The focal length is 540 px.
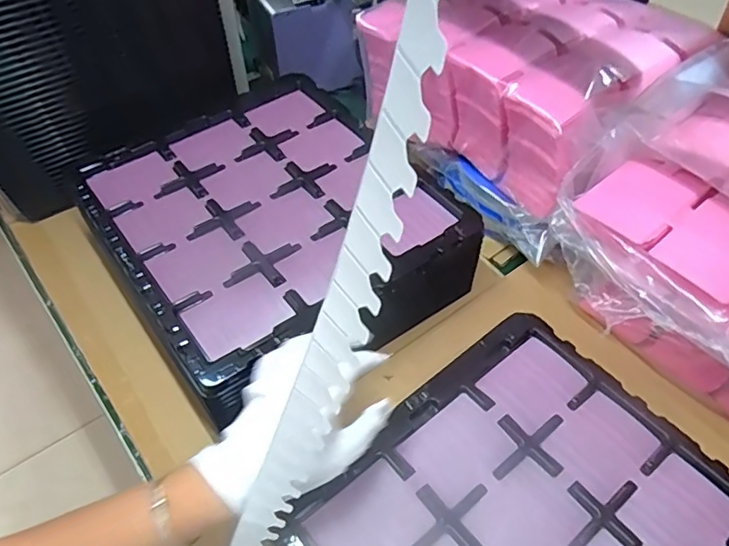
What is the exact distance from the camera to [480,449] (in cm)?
48.5

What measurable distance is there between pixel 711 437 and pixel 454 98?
434mm

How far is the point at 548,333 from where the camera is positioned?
560 mm

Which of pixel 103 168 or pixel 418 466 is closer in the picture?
pixel 418 466

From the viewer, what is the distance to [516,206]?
25.05 inches

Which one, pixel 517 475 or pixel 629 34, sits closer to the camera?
pixel 517 475

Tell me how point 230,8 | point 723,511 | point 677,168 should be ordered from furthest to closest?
point 230,8 > point 677,168 > point 723,511

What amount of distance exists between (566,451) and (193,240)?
43.0 centimetres

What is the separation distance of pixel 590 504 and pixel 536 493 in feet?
0.152

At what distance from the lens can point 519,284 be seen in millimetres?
641

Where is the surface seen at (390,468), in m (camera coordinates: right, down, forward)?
(0.023, 0.177, 0.473)

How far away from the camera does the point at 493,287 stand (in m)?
0.649

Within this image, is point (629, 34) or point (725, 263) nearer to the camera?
point (725, 263)

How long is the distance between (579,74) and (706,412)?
13.90 inches

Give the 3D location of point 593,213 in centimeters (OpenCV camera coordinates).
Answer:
(21.3, -5.3, 51.6)

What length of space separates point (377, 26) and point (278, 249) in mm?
299

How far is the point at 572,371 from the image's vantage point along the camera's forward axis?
0.535 metres

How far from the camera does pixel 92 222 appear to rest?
23.30 inches

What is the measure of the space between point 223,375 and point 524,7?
1.708 ft

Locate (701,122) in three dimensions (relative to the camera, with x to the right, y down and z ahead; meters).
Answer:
(0.341, -0.150, 0.571)

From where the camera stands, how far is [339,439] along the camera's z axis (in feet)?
1.358

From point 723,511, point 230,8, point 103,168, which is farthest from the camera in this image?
point 230,8

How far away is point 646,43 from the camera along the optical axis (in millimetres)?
604
